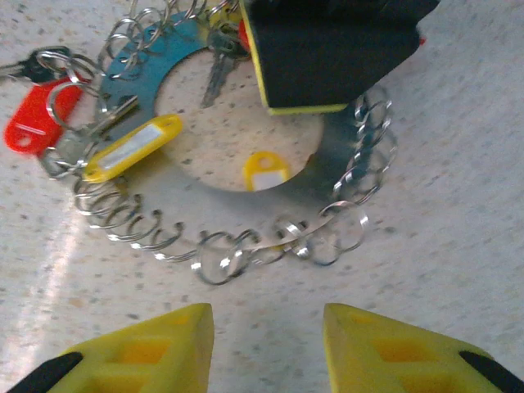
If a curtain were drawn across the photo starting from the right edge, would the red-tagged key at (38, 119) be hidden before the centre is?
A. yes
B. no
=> B
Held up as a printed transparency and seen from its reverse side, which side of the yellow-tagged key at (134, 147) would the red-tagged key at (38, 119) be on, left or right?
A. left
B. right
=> B
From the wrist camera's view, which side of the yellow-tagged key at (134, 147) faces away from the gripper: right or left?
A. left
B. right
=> A
